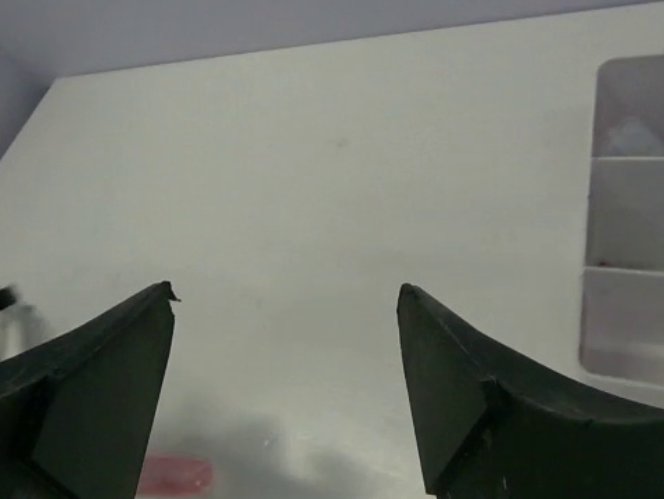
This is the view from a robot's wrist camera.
camera range to the surface at x=49, y=85: 0.867 m
camera range to the surface at x=513, y=448: 0.068 m
camera range to the surface at x=516, y=243: 0.393 m
camera range to the surface at x=168, y=155: 0.615 m
camera range to the surface at x=286, y=61: 0.615 m
camera range to the surface at x=302, y=286: 0.448 m
